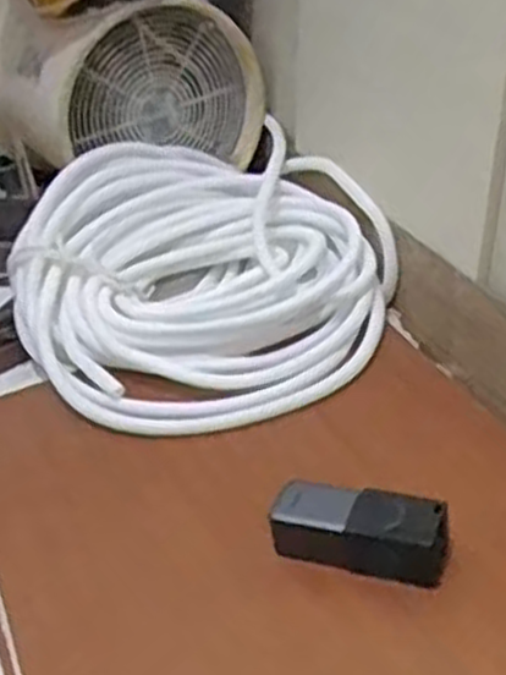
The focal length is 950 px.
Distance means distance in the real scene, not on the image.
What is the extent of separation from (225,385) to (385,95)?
55.5 cm

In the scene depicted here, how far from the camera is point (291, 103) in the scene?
4.952 feet

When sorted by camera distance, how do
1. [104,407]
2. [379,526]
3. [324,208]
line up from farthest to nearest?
[324,208] → [104,407] → [379,526]

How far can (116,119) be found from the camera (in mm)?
1404

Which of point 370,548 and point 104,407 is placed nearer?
point 370,548

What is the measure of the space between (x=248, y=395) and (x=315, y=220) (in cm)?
33.3

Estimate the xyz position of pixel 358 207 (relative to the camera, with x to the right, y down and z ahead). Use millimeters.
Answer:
(144, -175, 1286)

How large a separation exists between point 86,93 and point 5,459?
0.559 metres

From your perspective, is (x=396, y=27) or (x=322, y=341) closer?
(x=322, y=341)

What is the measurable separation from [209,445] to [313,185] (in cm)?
46.3

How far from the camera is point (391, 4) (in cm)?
135.7

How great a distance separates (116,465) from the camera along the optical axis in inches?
41.64

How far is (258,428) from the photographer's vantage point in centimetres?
105.2

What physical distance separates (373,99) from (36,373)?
630mm

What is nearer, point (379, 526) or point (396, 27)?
point (379, 526)

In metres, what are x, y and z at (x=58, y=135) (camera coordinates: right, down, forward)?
(-0.296, -0.308, 1.493)

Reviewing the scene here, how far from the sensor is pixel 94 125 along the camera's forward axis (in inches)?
55.23

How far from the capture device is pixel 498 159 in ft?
3.408

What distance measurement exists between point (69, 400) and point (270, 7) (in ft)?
2.286

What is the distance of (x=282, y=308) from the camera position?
1.167 metres

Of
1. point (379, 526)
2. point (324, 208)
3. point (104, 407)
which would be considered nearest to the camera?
point (379, 526)

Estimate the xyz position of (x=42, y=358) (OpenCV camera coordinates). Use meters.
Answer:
(-0.260, 0.028, 1.197)

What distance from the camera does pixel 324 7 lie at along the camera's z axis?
55.49 inches
